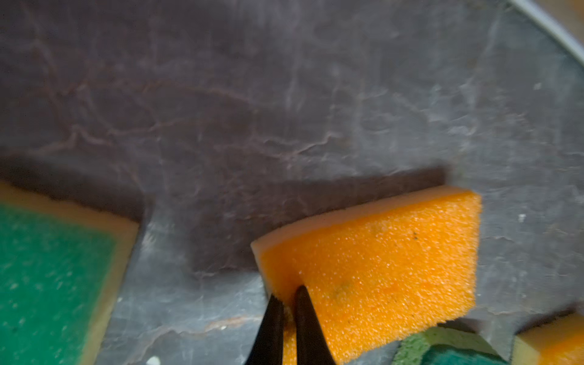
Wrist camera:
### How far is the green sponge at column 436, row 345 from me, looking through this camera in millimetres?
about 128 mm

